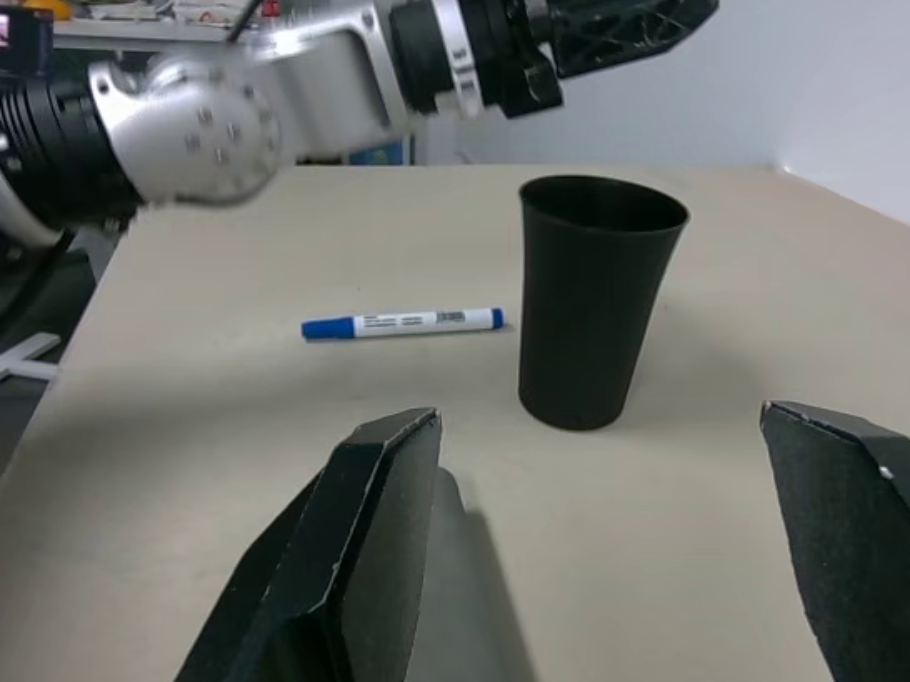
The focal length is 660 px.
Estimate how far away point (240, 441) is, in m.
0.309
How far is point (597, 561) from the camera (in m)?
0.267
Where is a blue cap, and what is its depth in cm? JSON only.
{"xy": [330, 327], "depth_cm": 39.2}
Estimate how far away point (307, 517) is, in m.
0.069
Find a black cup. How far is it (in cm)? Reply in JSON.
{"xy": [575, 314], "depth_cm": 30.7}
